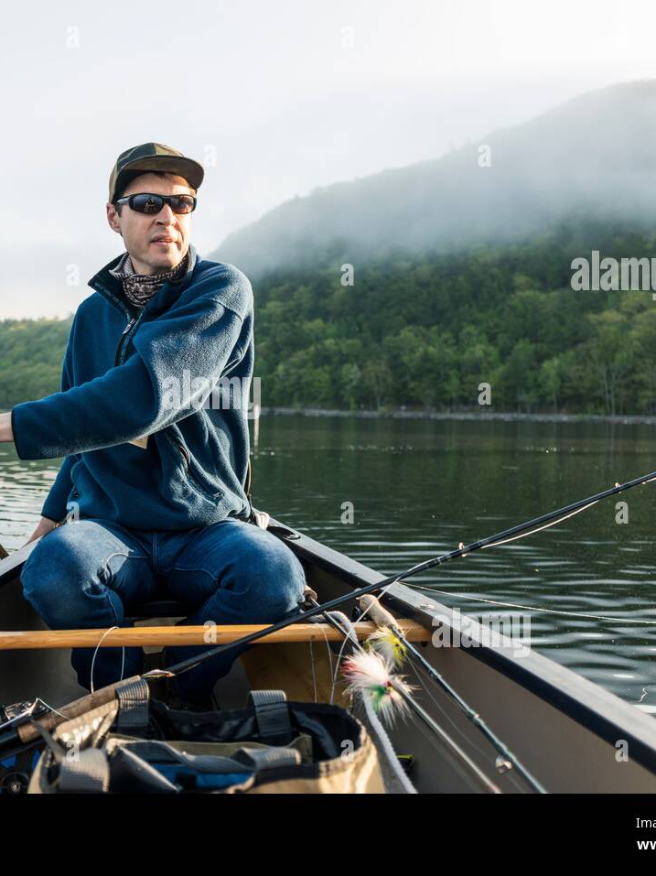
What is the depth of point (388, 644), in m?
2.850
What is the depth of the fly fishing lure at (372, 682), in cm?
265.4
